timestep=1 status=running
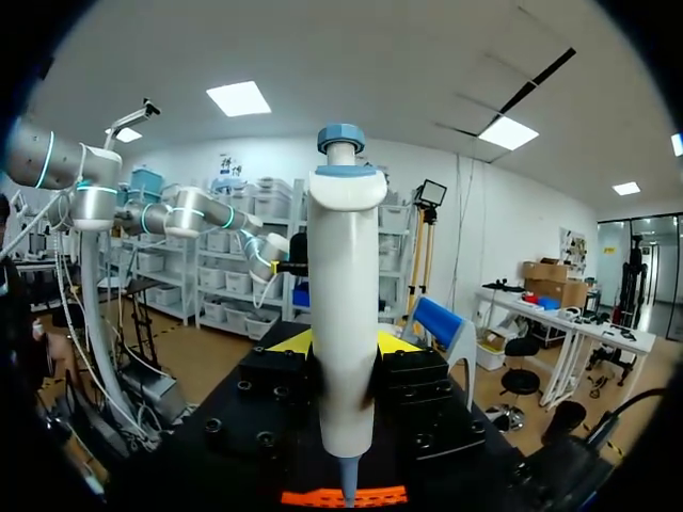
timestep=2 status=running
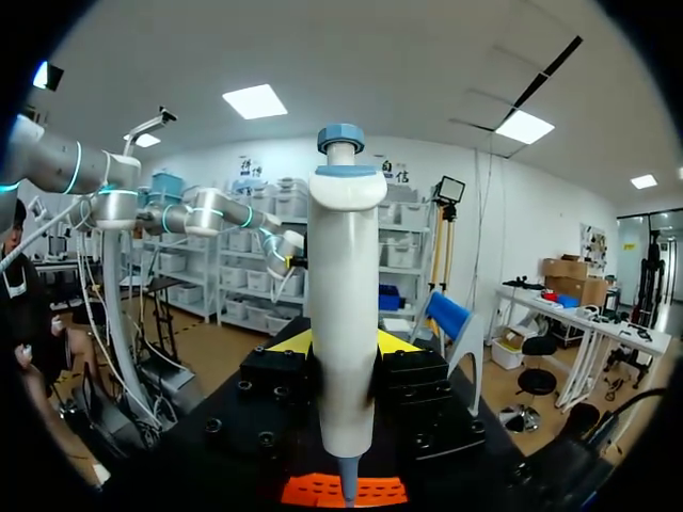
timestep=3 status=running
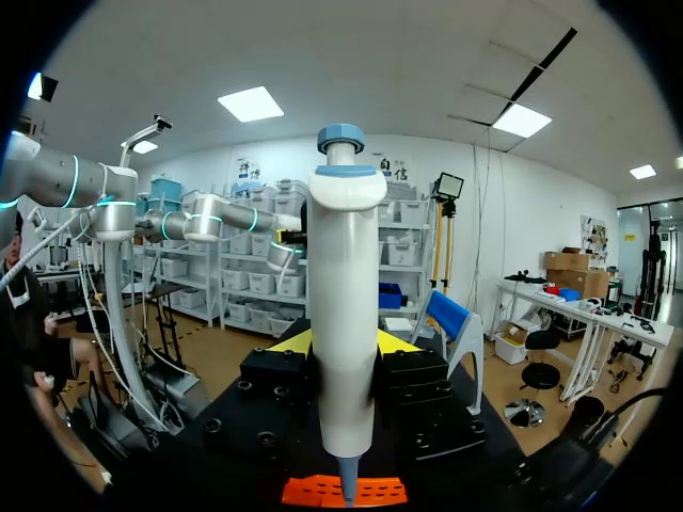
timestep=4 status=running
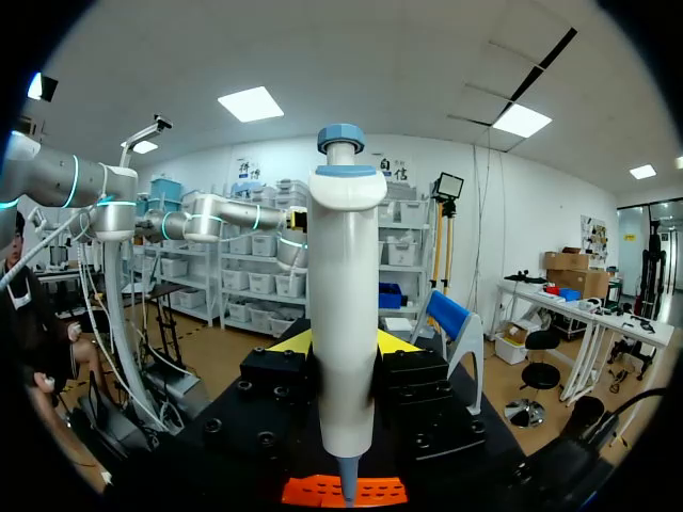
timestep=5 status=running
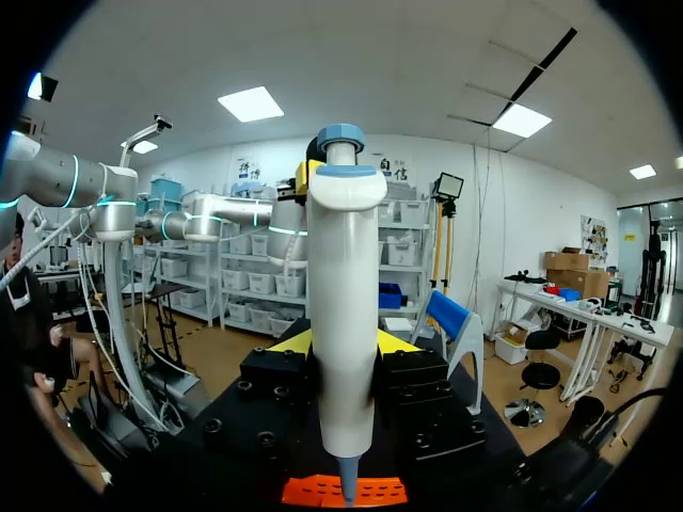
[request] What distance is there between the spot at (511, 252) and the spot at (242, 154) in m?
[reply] 4.15 meters.
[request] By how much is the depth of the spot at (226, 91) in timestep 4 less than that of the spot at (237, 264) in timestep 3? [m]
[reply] 1.20 meters.
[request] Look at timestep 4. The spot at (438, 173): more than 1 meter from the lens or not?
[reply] Yes.
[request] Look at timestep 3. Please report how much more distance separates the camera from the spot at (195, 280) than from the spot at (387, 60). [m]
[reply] 1.33 meters.
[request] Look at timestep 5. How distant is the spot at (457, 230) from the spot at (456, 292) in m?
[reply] 0.79 meters.
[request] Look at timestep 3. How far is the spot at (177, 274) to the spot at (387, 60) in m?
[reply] 3.67 meters.
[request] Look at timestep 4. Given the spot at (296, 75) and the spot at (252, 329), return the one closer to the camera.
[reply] The spot at (296, 75).
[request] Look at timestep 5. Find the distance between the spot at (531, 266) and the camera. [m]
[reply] 2.48 meters.
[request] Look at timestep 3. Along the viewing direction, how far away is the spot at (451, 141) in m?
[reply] 2.60 meters.
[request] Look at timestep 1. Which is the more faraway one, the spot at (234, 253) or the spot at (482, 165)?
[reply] The spot at (482, 165).
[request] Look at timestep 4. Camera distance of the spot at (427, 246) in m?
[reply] 2.40 meters.
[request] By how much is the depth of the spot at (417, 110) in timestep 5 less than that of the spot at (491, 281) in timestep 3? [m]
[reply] 0.52 meters.
